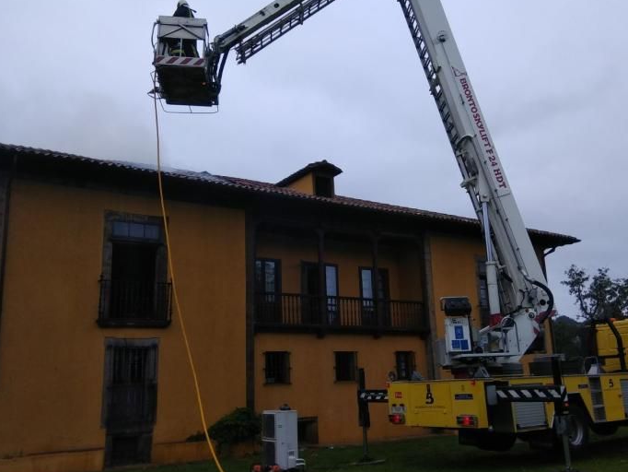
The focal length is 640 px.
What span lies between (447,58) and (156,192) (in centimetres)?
832

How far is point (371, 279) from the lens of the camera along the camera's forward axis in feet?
74.6

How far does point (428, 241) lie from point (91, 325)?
473 inches

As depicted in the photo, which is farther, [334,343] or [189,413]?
[334,343]

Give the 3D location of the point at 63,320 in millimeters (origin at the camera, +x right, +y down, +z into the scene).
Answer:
(-5875, 1974, 15313)

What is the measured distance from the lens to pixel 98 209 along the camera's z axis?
16.3 metres

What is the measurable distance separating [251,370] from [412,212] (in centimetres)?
783

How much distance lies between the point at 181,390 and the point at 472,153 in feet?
30.5

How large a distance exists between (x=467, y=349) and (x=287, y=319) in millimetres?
8436

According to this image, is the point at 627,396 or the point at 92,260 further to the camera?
the point at 92,260

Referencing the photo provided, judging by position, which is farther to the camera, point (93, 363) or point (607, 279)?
point (607, 279)

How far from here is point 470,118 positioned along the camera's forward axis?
13.7m

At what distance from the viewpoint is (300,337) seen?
19394 mm

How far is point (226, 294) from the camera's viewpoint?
17.9 m

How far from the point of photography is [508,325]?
1281 cm

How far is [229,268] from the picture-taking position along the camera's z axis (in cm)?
1814

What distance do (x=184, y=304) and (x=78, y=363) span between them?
2975 millimetres

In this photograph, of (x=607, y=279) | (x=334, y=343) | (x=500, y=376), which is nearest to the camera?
(x=500, y=376)

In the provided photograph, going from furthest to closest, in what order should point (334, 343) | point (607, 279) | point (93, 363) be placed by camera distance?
1. point (607, 279)
2. point (334, 343)
3. point (93, 363)

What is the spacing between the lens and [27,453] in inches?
560

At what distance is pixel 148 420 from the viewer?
15.9m

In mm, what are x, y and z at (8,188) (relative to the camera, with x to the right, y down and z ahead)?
(-7097, -1106, 15206)

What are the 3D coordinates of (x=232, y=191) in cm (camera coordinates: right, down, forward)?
(-231, -127, 1832)
